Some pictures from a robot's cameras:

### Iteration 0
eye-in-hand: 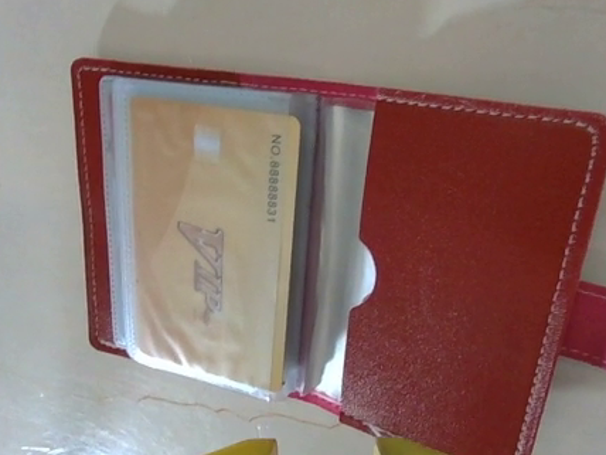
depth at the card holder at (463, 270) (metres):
0.149
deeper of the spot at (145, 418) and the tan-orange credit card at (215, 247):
spot at (145, 418)

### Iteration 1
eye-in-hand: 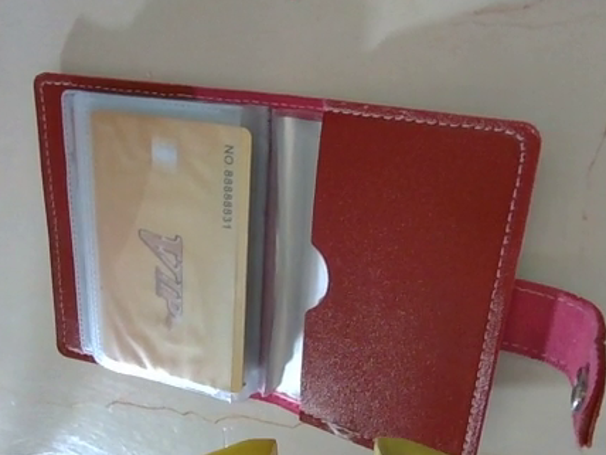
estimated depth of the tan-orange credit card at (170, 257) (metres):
0.178
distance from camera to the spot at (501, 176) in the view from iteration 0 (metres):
0.140
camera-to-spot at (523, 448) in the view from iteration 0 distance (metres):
0.151

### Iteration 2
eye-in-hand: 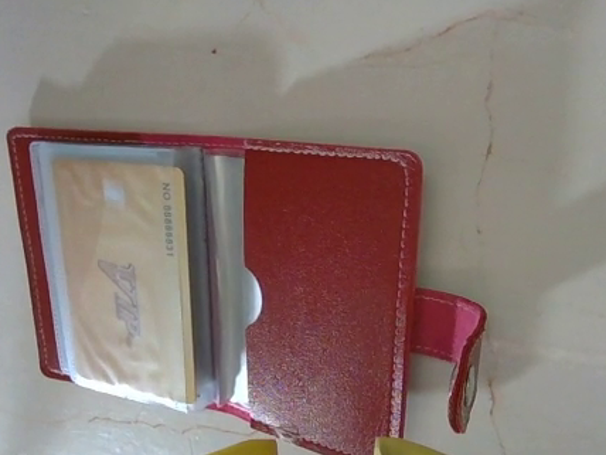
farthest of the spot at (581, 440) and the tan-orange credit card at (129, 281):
tan-orange credit card at (129, 281)
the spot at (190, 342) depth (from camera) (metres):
0.193
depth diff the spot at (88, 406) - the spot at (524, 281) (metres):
0.080

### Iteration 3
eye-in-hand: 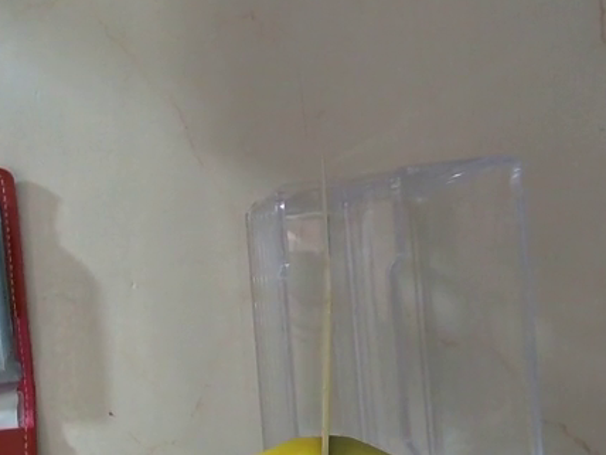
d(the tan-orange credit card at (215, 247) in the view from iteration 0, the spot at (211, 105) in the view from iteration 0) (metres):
0.042
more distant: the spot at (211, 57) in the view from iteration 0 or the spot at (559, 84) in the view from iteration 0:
spot at (211, 57) in the view from iteration 0
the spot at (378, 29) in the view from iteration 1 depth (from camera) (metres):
0.152
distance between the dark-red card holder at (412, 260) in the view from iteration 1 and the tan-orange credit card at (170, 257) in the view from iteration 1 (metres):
0.076
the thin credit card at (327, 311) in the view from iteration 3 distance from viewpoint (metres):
0.209
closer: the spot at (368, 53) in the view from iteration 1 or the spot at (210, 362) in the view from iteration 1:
spot at (368, 53) in the view from iteration 1
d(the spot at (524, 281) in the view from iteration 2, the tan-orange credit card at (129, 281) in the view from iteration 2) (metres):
0.132
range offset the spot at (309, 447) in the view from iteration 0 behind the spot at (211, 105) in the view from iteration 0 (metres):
0.033
